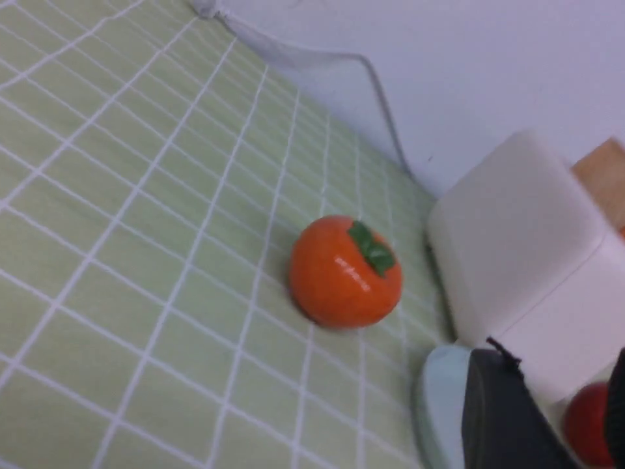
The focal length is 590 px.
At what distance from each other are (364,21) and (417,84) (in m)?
0.10

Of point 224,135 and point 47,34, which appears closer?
point 47,34

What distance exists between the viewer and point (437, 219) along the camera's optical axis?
648 mm

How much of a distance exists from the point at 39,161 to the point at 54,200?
30mm

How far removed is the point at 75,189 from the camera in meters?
0.33

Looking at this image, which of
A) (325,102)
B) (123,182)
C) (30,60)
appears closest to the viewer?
(123,182)

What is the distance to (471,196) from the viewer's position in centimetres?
61.8

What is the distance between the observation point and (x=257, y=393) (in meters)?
0.32

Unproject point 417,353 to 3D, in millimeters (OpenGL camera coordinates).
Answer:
(87, -98, -481)

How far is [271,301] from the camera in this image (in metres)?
0.38

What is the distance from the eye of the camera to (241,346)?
0.33 metres

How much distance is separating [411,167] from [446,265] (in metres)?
0.27

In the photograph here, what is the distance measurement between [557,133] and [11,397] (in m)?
0.75

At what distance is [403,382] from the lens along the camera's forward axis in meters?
0.43

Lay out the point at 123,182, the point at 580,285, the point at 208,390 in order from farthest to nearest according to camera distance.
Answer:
the point at 580,285 → the point at 123,182 → the point at 208,390

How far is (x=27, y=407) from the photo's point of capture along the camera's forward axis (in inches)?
8.80

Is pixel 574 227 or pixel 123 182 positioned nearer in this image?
pixel 123 182

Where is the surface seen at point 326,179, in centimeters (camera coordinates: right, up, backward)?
(1.5, 5.7, -60.6)

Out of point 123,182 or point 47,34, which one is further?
point 47,34

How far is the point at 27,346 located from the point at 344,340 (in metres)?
0.22

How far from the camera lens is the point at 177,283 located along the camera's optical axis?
0.33m

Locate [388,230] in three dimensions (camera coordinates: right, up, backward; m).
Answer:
(0.082, 0.005, -0.626)

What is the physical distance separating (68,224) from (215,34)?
1.484 feet
